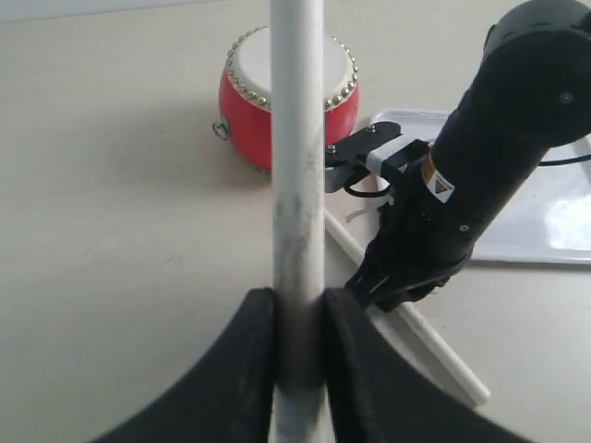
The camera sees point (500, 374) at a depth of 373mm.
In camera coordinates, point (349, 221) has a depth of 445mm.
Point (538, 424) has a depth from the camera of 353mm.
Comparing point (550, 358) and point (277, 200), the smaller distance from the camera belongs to point (277, 200).
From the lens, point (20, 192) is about 433mm away.
